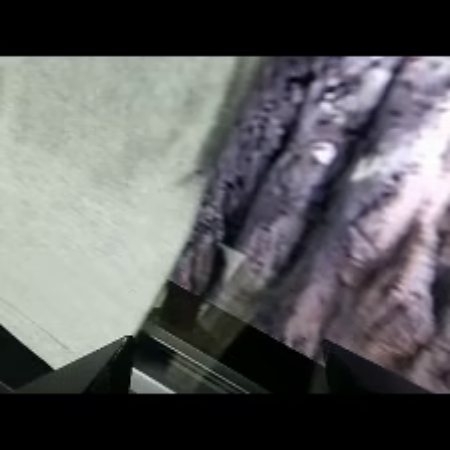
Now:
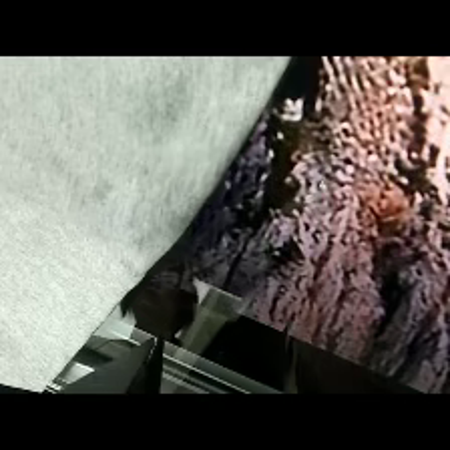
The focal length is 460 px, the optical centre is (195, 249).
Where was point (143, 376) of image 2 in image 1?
on the gripper
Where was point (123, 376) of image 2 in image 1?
on the gripper
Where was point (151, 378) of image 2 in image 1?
on the gripper
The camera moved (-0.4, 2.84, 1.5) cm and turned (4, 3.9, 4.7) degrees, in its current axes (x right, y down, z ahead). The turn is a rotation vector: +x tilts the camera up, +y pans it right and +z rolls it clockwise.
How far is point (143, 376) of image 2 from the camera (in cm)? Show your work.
In image 1: it moves with the camera, so can't triangulate
Estimated depth ≈ 16.8 cm
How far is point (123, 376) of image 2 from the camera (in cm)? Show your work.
In image 1: it moves with the camera, so can't triangulate
Estimated depth ≈ 14.9 cm
